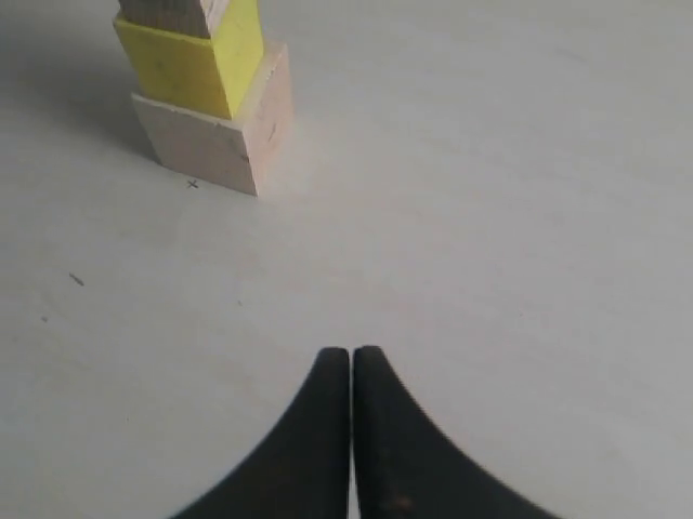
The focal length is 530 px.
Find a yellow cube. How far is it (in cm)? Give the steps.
Location: (200, 75)
Edges: (137, 71), (262, 55)
Apparent size = sqrt((262 - 137)^2 + (71 - 55)^2) = 126 px
Physical size: about 7.8 cm
Depth = focal length * physical size / apparent size = 530 * 7.8 / 126 = 32.8 cm
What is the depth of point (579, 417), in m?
0.348
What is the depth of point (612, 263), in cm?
39.8
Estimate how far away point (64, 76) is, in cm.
46.0
